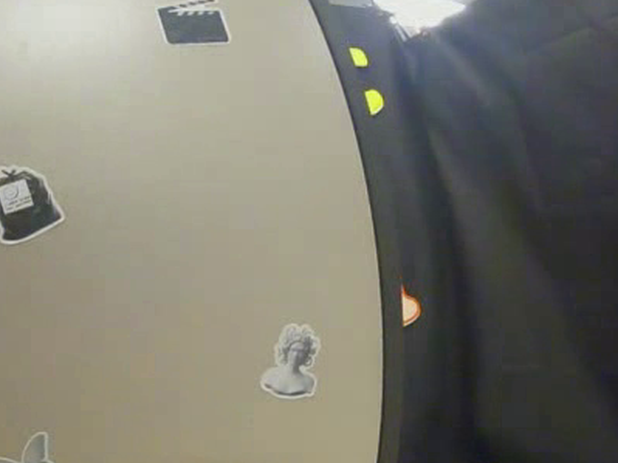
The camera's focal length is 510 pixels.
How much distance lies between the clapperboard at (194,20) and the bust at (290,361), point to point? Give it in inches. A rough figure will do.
10 inches
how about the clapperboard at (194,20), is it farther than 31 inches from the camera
no
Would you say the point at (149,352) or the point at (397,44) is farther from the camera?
the point at (397,44)
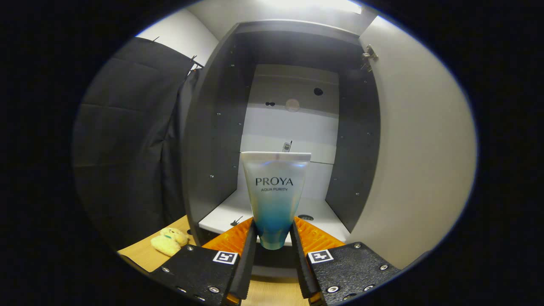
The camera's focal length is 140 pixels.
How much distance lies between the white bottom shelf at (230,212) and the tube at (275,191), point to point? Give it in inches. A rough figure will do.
11 inches
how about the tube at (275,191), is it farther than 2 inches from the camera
yes
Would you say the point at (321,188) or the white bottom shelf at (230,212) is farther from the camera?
the point at (321,188)
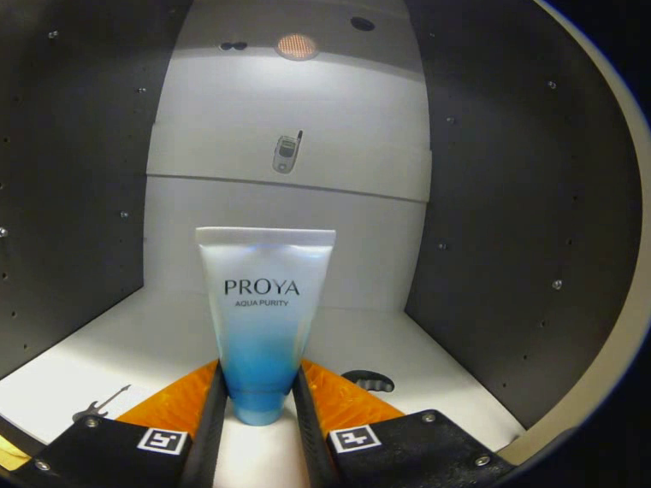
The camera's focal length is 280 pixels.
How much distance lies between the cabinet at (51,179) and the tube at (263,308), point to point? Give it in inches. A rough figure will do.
7 inches
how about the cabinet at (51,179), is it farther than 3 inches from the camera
yes
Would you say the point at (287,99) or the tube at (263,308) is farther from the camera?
the point at (287,99)
